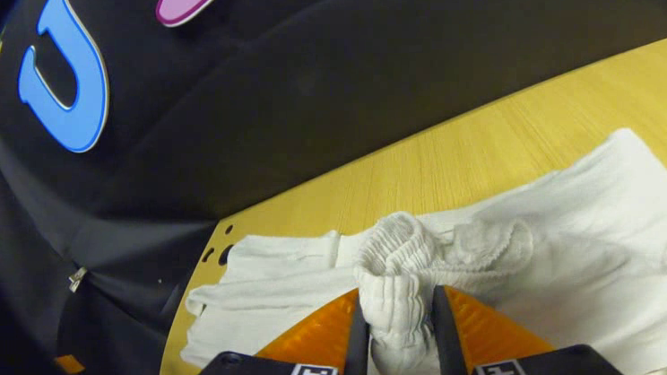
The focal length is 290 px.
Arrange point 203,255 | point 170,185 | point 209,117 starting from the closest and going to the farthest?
point 209,117 → point 170,185 → point 203,255

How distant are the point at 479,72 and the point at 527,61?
0.076m

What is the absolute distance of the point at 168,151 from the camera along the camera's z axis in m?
0.447

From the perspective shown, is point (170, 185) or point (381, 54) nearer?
point (381, 54)

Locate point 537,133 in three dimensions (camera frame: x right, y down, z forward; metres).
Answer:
(0.226, -0.067, 0.256)

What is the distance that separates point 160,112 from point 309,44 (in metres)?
0.263

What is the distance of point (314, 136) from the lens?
422 mm

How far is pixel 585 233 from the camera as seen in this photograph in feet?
0.439

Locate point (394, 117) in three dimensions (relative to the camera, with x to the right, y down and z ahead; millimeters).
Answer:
(84, -111, 387)

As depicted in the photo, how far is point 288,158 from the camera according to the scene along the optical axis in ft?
1.512

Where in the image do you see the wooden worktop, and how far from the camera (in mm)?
[531, 135], 260 mm

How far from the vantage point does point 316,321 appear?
4.16 inches

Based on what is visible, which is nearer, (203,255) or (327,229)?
(327,229)

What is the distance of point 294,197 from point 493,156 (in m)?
0.339

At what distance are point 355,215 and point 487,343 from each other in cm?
29.5

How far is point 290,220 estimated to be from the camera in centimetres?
46.4

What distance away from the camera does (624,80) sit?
191 mm

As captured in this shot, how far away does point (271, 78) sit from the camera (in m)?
0.339

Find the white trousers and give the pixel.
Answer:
(603, 258)
